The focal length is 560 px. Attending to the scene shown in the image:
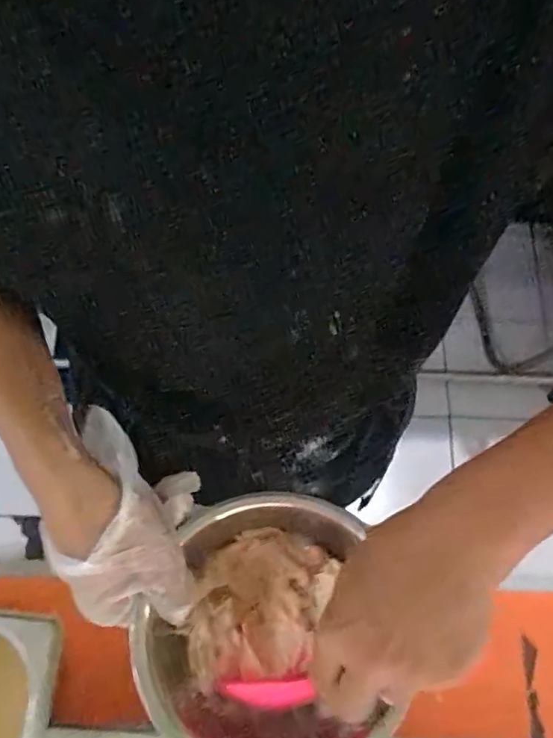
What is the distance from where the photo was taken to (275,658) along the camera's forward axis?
0.359 meters

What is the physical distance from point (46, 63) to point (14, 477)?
4.179 feet

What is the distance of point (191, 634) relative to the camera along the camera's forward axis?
0.357 meters

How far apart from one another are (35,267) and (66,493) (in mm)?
183

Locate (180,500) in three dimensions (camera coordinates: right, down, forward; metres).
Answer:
(-0.061, 0.086, 0.345)

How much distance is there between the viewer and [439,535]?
0.954 feet

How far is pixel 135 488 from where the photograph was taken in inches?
12.35

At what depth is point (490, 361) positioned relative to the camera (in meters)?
1.608

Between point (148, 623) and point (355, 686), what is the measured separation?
13.6 centimetres

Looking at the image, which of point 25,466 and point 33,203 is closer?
point 25,466

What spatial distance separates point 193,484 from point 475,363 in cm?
140.4

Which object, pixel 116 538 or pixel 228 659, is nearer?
pixel 116 538

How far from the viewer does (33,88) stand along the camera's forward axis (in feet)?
1.294

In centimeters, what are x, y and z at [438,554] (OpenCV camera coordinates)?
(8.6, 10.0, 28.5)

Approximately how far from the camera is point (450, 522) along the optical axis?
29.2cm

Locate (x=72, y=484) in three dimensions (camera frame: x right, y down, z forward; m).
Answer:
(-0.115, 0.067, 0.303)

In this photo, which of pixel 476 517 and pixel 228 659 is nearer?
pixel 476 517

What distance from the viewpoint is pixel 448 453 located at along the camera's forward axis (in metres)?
1.567

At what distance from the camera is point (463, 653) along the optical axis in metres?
0.259

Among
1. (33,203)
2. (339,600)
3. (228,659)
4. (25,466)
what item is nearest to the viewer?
(339,600)

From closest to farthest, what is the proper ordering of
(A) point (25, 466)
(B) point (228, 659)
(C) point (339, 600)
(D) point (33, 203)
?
(C) point (339, 600), (A) point (25, 466), (B) point (228, 659), (D) point (33, 203)

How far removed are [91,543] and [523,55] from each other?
0.343 metres
